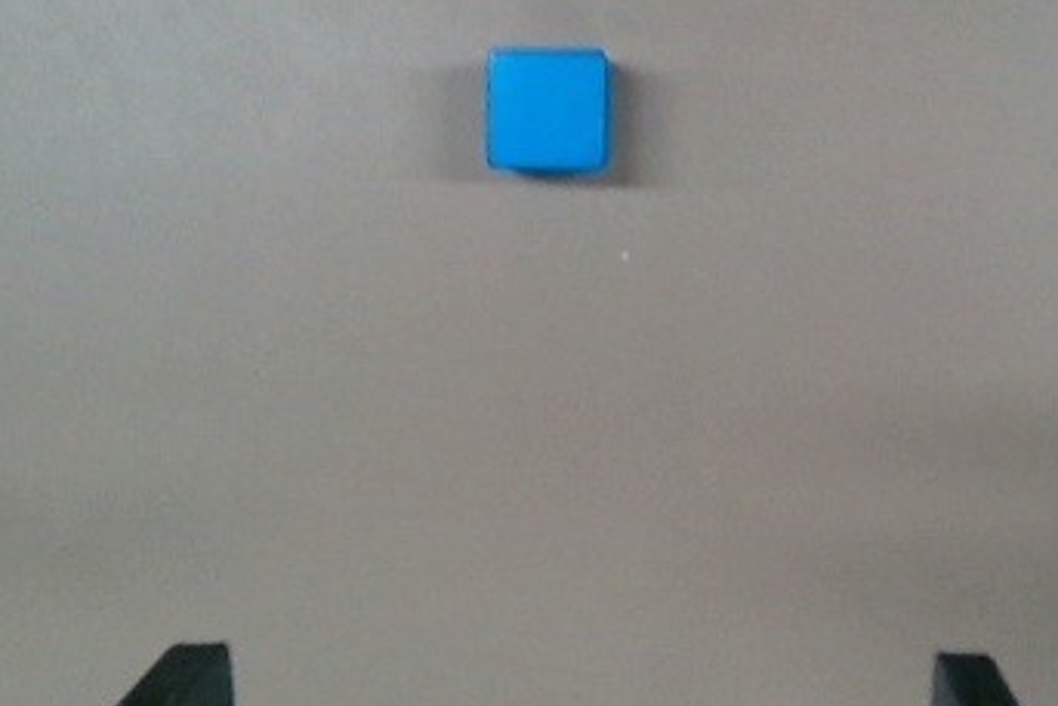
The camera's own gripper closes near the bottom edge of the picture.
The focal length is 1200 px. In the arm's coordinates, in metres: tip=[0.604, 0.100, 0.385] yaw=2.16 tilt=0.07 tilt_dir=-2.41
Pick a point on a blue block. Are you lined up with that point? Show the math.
Blue block: at (547, 90)
Going straight down, the gripper lands at: (652, 341)
Offset right in the picture: about -0.041 m
Offset up in the picture: about 0.112 m
Picture right, in the arm's axes = (cos(yaw), sin(yaw)) = (cos(2.16), sin(2.16)) = (-0.556, 0.831)
Picture up, in the arm's axes = (-sin(yaw), cos(yaw)) = (-0.831, -0.556)
Move = offset right * picture right + offset up * picture up = -0.041 * (-0.556, 0.831) + 0.112 * (-0.831, -0.556) = (-0.070, -0.096) m
New position = tip + move = (0.604, 0.100) + (-0.070, -0.096) = (0.534, 0.004) m
Length of the move = sqrt((-0.070)^2 + (-0.096)^2) = 0.119 m
Lined up (within 0.02 m)? 0.119 >= 0.02, so no
